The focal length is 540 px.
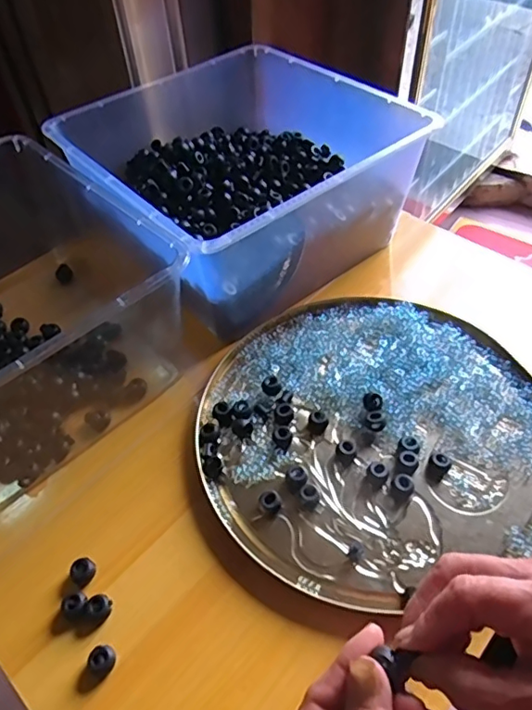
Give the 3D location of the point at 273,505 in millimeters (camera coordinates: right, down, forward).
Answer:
(6, 115, 413)

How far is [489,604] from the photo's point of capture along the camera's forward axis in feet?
0.832

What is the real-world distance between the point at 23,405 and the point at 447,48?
0.889 metres

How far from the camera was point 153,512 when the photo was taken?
0.431 m

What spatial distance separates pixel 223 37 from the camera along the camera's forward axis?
724mm

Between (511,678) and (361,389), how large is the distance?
26.3 centimetres

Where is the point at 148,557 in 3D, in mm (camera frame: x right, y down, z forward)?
(-88, 152, 406)

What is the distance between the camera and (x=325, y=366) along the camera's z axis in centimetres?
50.5

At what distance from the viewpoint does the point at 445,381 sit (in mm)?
484

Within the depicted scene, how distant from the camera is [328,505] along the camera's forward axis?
1.382 feet

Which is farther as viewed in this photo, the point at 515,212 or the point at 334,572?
the point at 515,212

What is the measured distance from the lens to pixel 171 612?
15.12 inches

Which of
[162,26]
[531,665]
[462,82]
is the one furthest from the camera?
[462,82]

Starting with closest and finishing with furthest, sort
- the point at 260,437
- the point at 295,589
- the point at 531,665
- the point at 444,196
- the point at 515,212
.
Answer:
1. the point at 531,665
2. the point at 295,589
3. the point at 260,437
4. the point at 444,196
5. the point at 515,212

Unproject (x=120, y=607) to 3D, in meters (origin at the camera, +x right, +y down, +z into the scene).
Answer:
(-0.103, 0.178, 0.382)

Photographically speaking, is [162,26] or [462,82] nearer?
[162,26]

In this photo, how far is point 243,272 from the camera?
492 mm

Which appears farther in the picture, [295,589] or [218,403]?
[218,403]

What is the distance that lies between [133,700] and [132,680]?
11 mm

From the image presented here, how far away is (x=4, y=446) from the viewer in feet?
1.506

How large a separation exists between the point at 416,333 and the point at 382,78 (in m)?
0.507

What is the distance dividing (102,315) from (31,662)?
1.094 ft

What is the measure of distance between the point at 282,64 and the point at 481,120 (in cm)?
89.6
